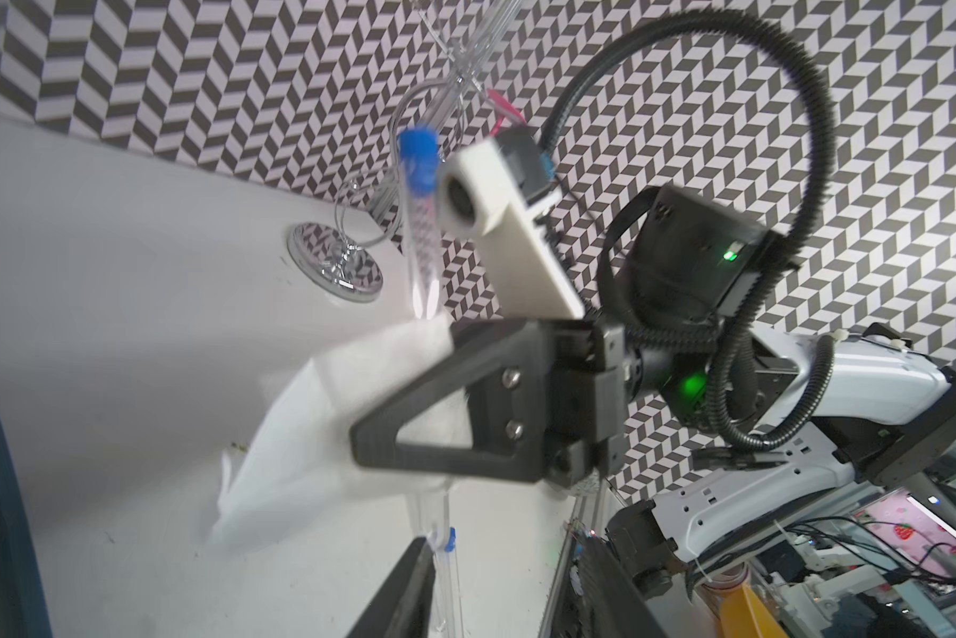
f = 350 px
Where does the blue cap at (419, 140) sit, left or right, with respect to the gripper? left
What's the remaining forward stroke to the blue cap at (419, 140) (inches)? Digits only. 4.5
